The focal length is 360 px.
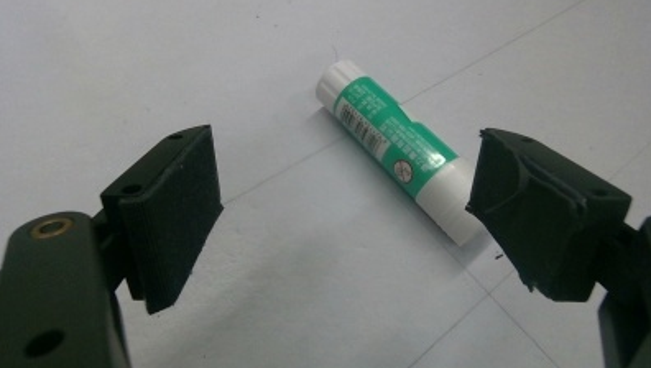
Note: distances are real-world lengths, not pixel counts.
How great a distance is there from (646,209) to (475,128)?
81mm

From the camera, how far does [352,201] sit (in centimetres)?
15.5

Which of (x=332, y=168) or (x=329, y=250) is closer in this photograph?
(x=329, y=250)

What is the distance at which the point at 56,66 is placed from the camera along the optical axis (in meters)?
0.187

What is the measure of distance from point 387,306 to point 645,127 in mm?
170

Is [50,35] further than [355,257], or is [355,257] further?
[50,35]

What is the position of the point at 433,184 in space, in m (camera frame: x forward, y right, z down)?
(0.138, 0.041, 0.000)

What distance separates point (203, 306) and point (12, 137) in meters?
0.124

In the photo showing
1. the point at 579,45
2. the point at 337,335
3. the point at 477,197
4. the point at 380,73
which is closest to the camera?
the point at 477,197

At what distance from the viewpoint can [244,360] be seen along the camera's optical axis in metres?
0.120

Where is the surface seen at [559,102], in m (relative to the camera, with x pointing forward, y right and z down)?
(0.192, 0.126, -0.044)

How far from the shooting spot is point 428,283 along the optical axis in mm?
138

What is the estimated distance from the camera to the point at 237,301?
0.130m

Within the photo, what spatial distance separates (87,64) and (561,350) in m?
0.253

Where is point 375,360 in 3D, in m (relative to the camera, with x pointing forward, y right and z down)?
(0.123, 0.017, 0.061)

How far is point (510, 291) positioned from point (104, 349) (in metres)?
0.137

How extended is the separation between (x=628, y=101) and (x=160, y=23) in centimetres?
27.0

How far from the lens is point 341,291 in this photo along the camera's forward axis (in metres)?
0.134

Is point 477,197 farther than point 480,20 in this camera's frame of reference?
No

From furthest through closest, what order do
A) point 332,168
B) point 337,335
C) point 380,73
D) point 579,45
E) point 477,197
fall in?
point 579,45
point 380,73
point 332,168
point 337,335
point 477,197

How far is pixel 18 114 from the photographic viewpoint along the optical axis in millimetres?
169

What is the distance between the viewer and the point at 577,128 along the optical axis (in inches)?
7.19

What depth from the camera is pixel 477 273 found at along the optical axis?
141 millimetres
